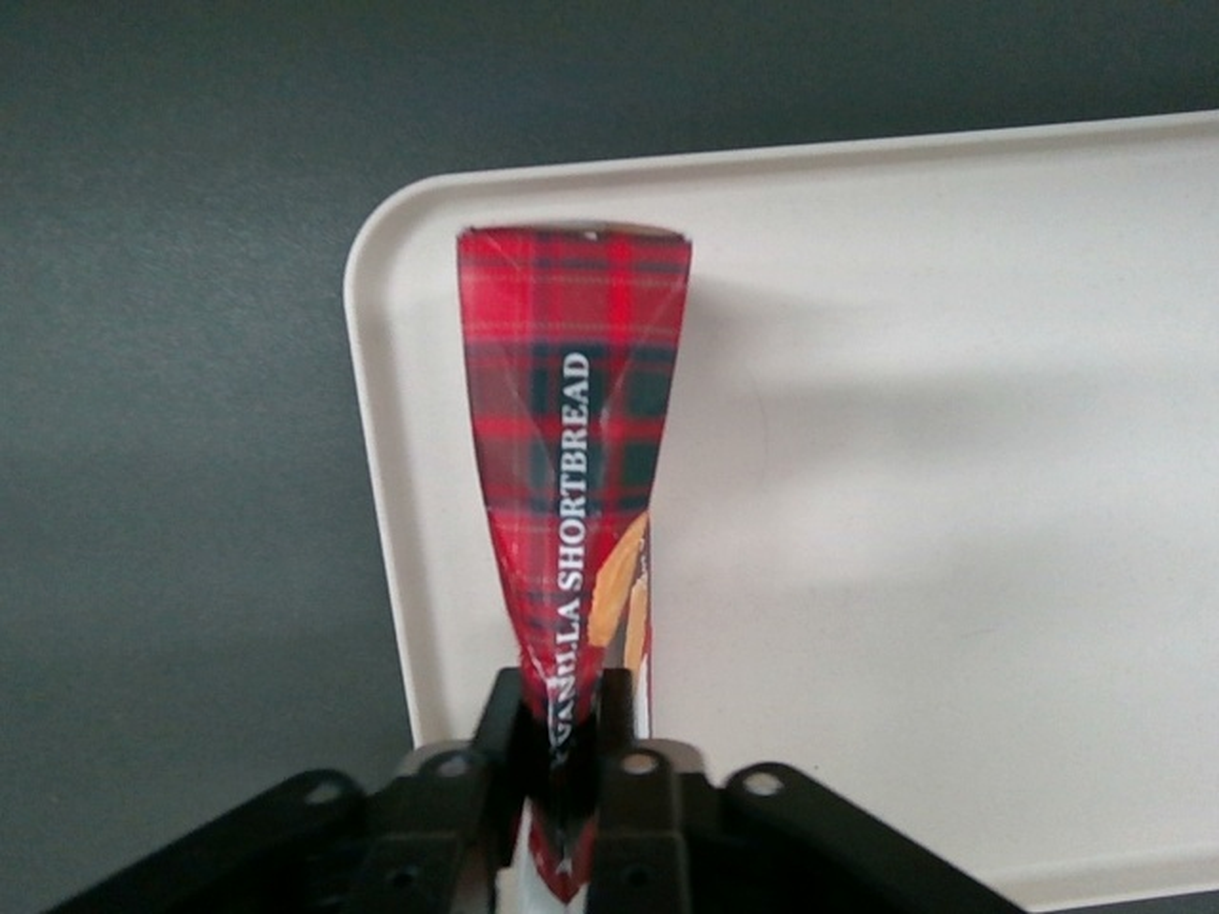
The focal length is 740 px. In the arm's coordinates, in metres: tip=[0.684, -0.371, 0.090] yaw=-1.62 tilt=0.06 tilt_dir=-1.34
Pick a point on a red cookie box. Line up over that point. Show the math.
Red cookie box: at (574, 478)
Going straight down, the gripper lands at: (560, 703)
Offset right in the picture ≈ 0.003 m
Offset up in the picture ≈ 0.056 m
Picture right, in the arm's axes = (cos(yaw), sin(yaw)) = (cos(-1.62), sin(-1.62)) = (-0.049, -0.999)
Picture up, in the arm's axes = (-sin(yaw), cos(yaw)) = (0.999, -0.049)
Move = offset right × picture right + offset up × picture up = 0.003 × (-0.049, -0.999) + 0.056 × (0.999, -0.049) = (0.056, -0.006) m
New position = tip + move = (0.684, -0.371) + (0.056, -0.006) = (0.740, -0.377) m
Distance to move = √(0.056² + (-0.006)²) = 0.056 m
Lined up already (within 0.02 m)? 0.056 ≥ 0.02, so no
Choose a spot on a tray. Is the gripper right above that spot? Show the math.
Tray: at (915, 478)
Going straight down, the gripper lands at: (560, 703)
Offset right in the picture ≈ 0.116 m
Offset up in the picture ≈ 0.035 m
Picture right, in the arm's axes = (cos(yaw), sin(yaw)) = (cos(-1.62), sin(-1.62)) = (-0.049, -0.999)
Picture up, in the arm's axes = (-sin(yaw), cos(yaw)) = (0.999, -0.049)
Move = offset right × picture right + offset up × picture up = 0.116 × (-0.049, -0.999) + 0.035 × (0.999, -0.049) = (0.029, -0.118) m
New position = tip + move = (0.684, -0.371) + (0.029, -0.118) = (0.713, -0.489) m
Distance to move = √(0.029² + (-0.118)²) = 0.122 m
Lined up (within 0.02 m)? 0.122 ≥ 0.02, so no
